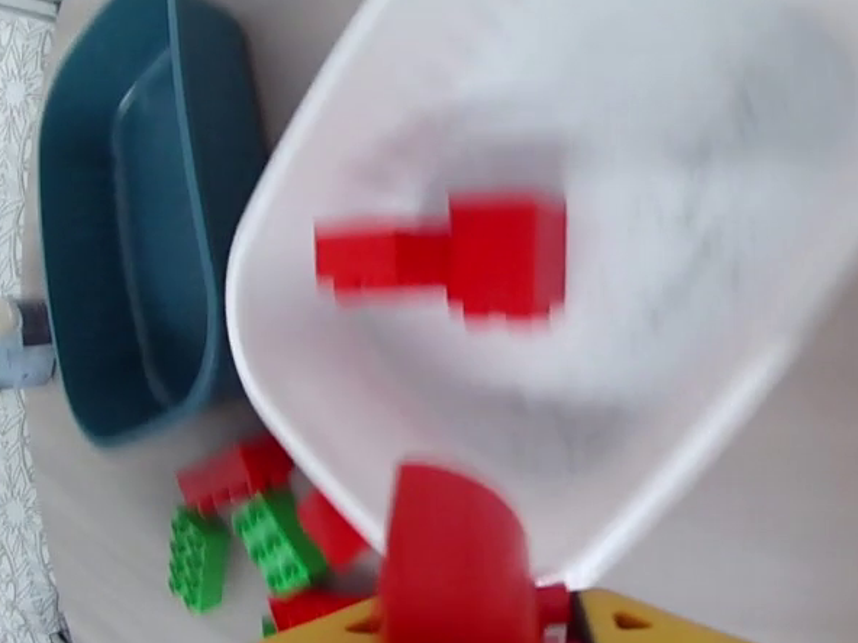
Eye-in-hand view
Measured from the fingertips, the white container at (706,52) is 18.3 cm away.
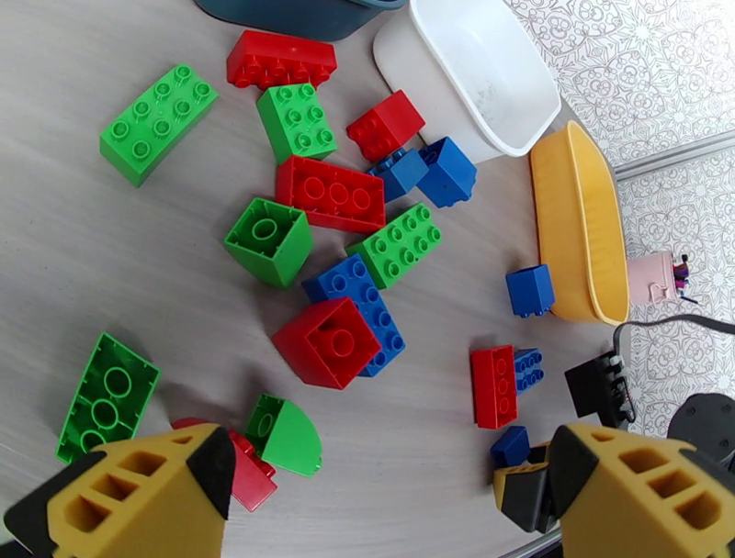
Measured from the fingertips, the blue lego at (529,285) is 28.3 cm away.
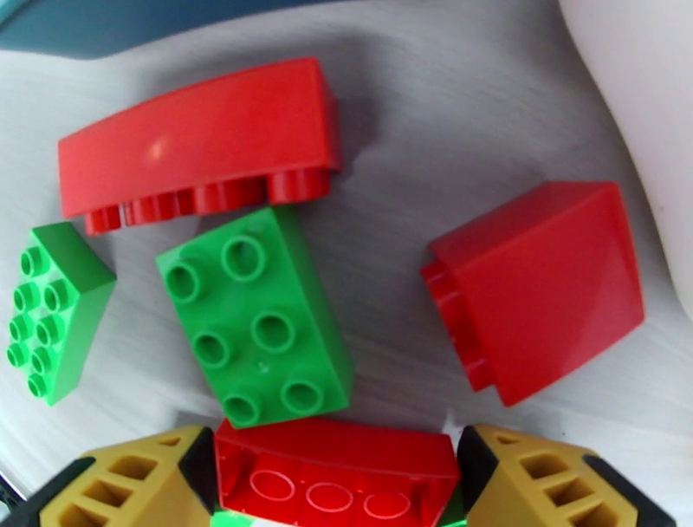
Measured from the fingertips, the long red lego at (232,141) is 8.0 cm away.
